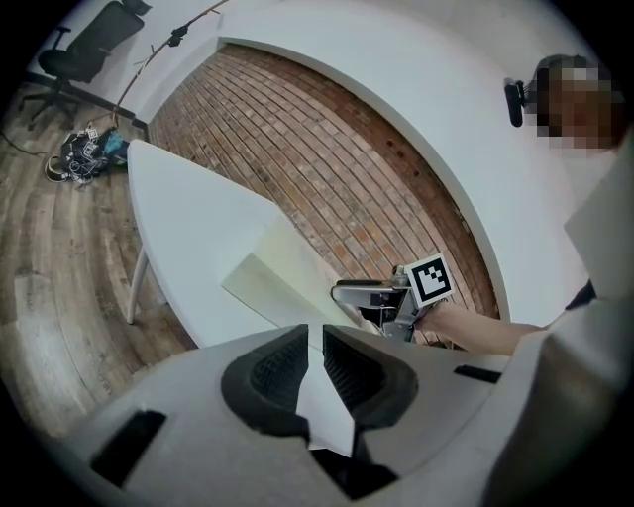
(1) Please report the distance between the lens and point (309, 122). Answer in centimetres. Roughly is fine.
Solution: ~64 cm
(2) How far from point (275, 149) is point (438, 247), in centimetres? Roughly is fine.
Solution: ~94 cm
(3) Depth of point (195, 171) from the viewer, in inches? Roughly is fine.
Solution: ~9 in
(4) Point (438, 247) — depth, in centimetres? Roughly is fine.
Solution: ~60 cm
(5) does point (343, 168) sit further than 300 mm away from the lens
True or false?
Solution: true
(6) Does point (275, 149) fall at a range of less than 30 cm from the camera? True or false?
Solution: false
